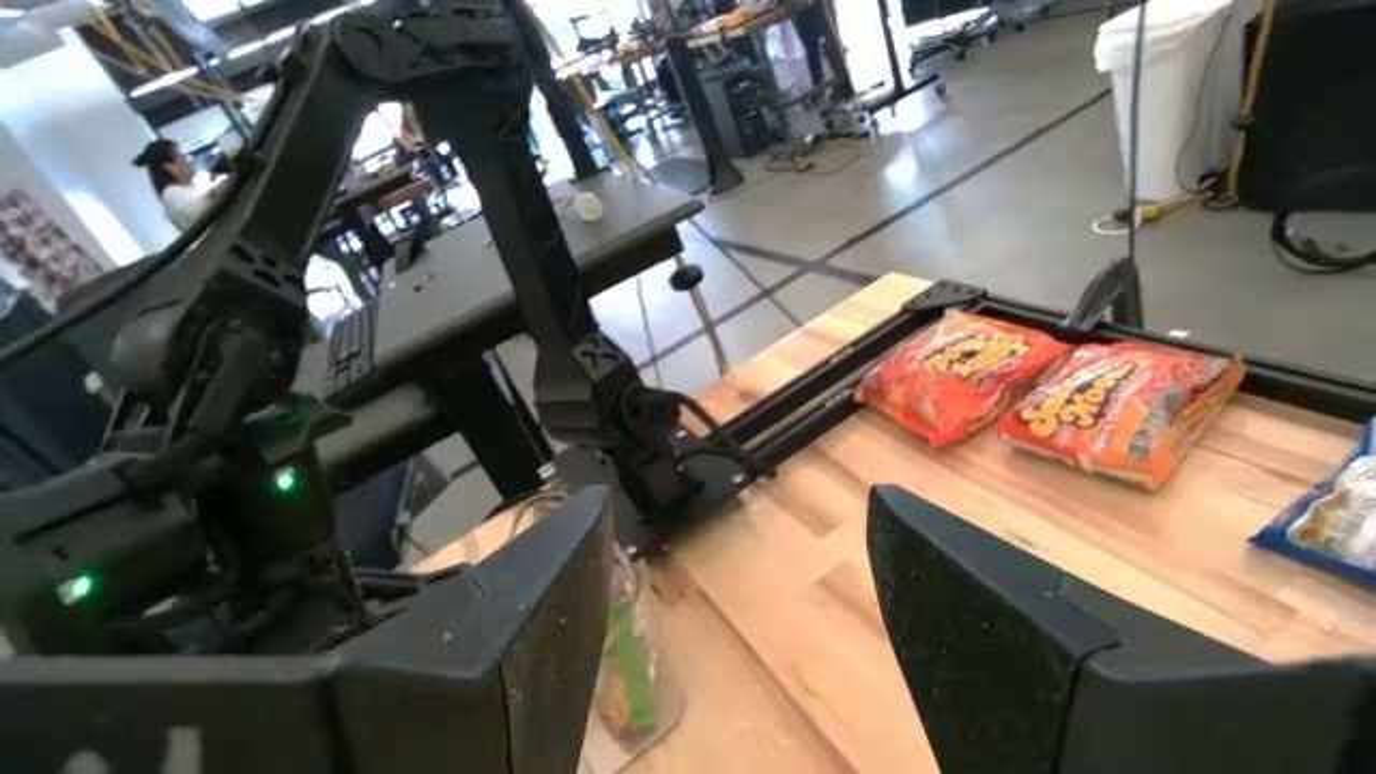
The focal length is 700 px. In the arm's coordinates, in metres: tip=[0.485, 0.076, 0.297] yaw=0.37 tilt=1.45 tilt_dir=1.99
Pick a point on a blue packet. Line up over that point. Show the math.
Blue packet: pixel (1321, 534)
Spot straight below the gripper: below the picture
Error right in the picture ≈ 0.240 m
Error up in the picture ≈ 0.204 m
Picture right, in the arm's axes = (cos(yaw), sin(yaw)) = (cos(0.37), sin(0.37)) = (0.932, 0.362)
Picture up, in the arm's axes = (-sin(yaw), cos(yaw)) = (-0.362, 0.932)
Move = error right × picture right + error up × picture up = 0.240 × (0.932, 0.362) + 0.204 × (-0.362, 0.932) = (0.150, 0.277) m
Target = tip + move = (0.485, 0.076) + (0.150, 0.277) = (0.635, 0.353) m
Distance to move = √(0.150² + 0.277²) = 0.315 m
Already lined up (within 0.02 m)? 0.315 ≥ 0.02, so no
